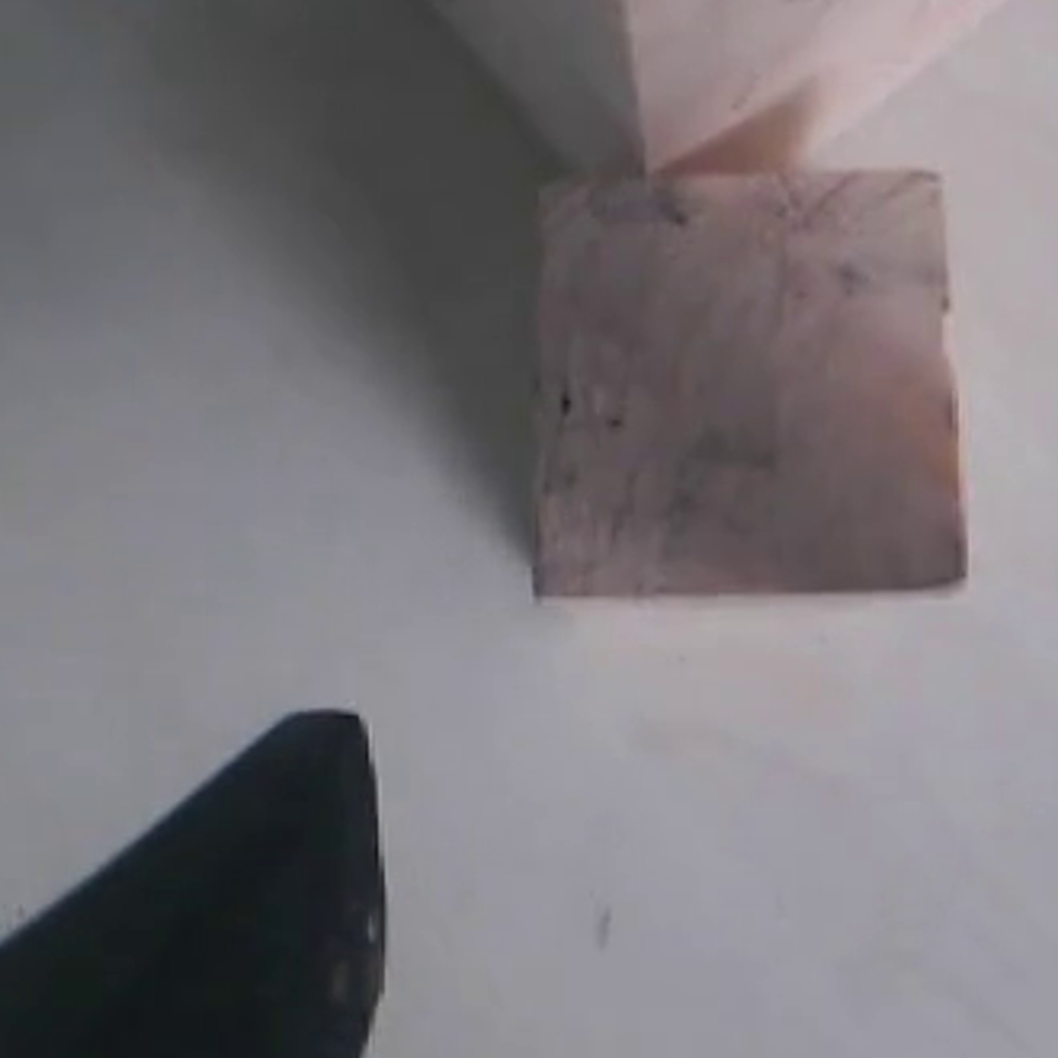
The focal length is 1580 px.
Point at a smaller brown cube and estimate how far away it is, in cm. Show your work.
Location: (745, 408)
Edge pixels: (750, 177), (750, 591)
Span in pixels = 591 - 177 = 414 px
Actual span ~ 3.8 cm
Depth = focal length * actual span / span in pixels = 1580 * 3.8 / 414 = 14.5 cm
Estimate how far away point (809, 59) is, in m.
0.151
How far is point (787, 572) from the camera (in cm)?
13.8
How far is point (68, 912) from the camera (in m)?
0.087
